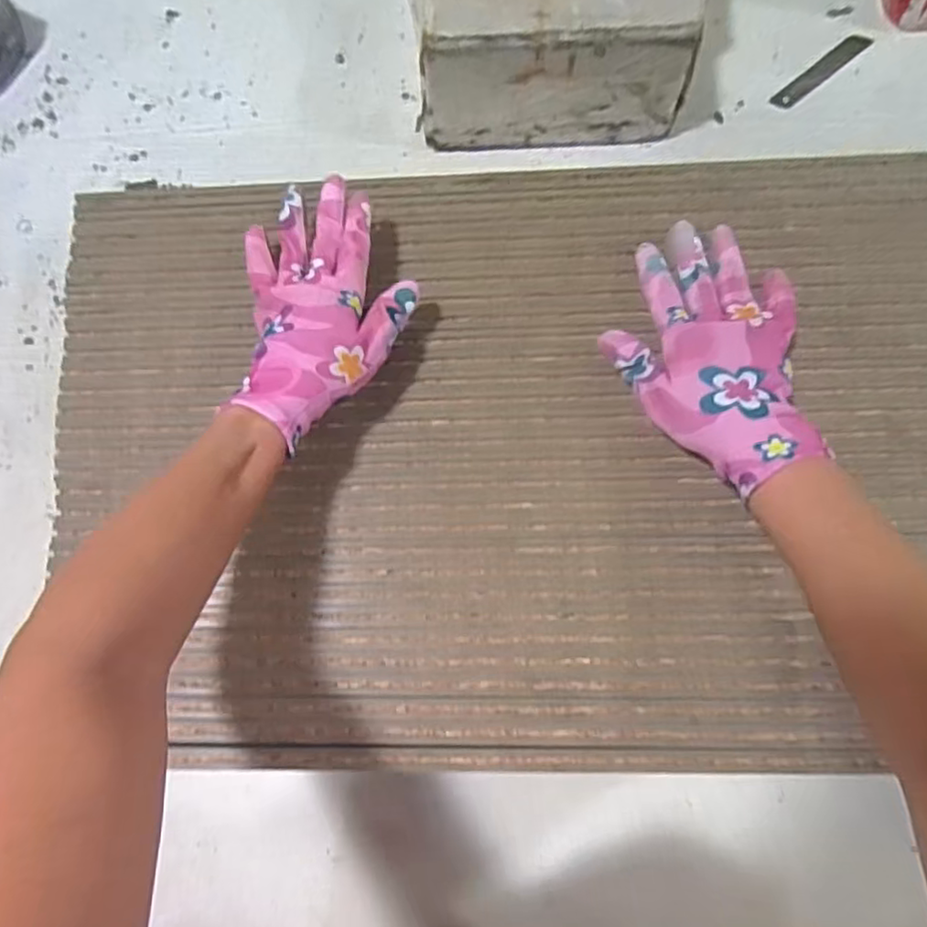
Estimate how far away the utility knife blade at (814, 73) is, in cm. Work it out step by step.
Edges: (775, 107), (865, 36)
Physical span ≈ 9.9 cm
Span in the image = √((865 − 775)² + (107 − 36)²) = 115 px
Focal length ≈ 640 px
Depth = focal length × physical span ÷ span in the image = 640 × 9.9 ÷ 115 = 55.1 cm
